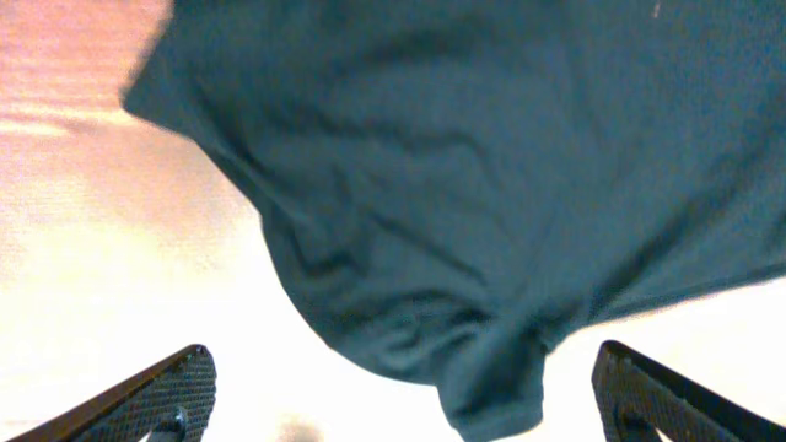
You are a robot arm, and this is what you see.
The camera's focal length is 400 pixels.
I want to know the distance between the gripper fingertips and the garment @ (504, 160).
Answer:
21.8cm
